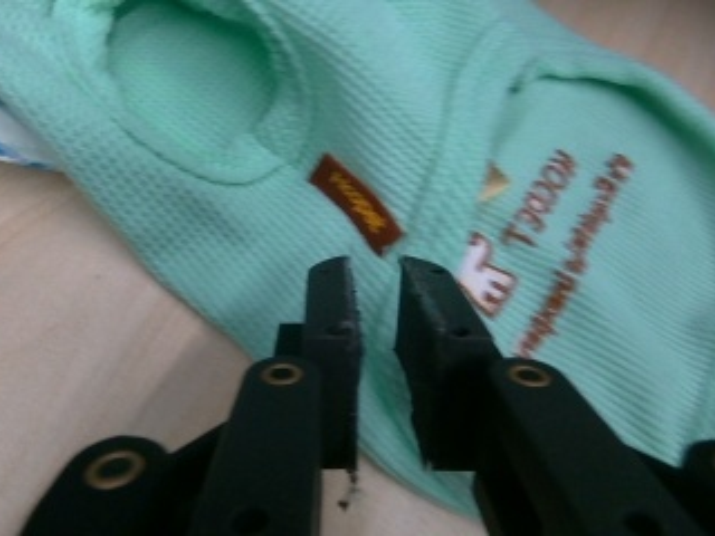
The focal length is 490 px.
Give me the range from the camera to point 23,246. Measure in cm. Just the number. 12.4
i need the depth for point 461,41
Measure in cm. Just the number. 15.7
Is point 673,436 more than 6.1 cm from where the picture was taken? yep
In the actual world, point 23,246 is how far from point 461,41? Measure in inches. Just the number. 5.7
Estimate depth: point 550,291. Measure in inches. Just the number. 5.5
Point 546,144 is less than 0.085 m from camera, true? nope
